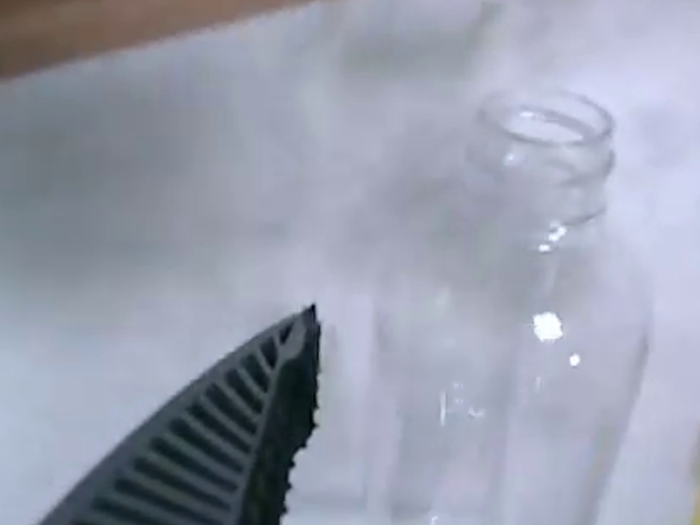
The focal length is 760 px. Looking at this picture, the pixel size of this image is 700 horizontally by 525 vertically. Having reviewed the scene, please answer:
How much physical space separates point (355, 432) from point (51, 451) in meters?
0.062

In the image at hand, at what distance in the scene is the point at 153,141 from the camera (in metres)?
0.124

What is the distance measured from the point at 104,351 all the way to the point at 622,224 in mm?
98

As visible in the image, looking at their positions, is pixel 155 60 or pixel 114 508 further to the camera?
pixel 155 60

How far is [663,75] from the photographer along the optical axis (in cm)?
11.5

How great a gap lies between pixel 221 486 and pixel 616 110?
3.16 inches

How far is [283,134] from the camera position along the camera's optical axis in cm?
12.2

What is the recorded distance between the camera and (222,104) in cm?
12.0

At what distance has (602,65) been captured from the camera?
0.375 ft

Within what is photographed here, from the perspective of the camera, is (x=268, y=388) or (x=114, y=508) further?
(x=268, y=388)

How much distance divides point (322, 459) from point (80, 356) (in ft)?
0.173

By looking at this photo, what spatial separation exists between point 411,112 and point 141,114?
4.3 cm

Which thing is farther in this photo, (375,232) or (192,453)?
(375,232)

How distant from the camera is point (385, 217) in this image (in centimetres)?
13.0

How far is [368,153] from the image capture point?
124mm

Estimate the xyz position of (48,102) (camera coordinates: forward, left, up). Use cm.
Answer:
(12.1, 4.7, 2.5)

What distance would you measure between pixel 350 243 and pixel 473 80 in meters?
0.035

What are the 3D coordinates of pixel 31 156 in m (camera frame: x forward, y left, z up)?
(0.126, 0.052, 0.017)

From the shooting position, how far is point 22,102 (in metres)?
0.121

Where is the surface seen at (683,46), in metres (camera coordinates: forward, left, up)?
(0.112, -0.050, 0.033)

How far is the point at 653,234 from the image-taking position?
0.428 feet
